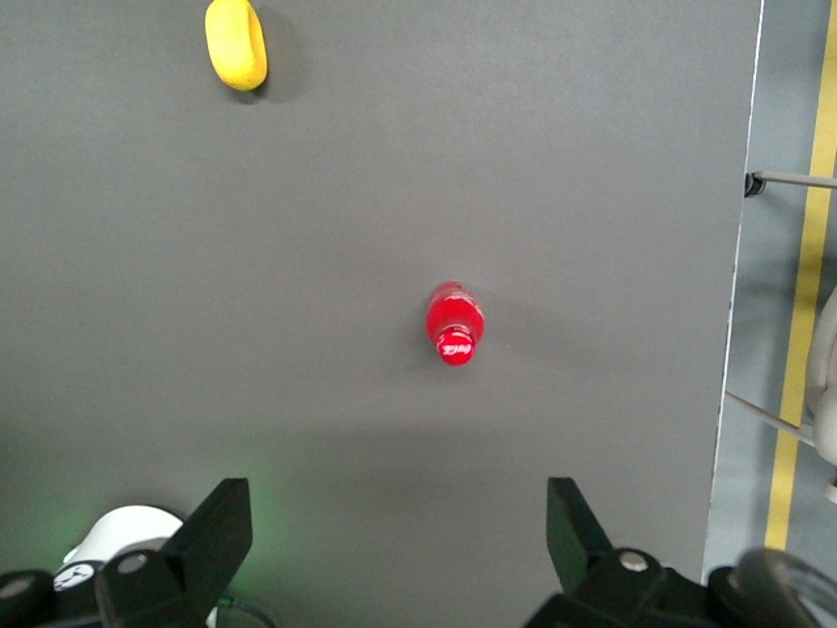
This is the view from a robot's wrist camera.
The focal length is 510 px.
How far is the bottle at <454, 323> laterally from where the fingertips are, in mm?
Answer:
Should be 32 millimetres to the right.
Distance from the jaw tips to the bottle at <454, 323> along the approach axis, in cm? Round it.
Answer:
I'd say 24 centimetres.
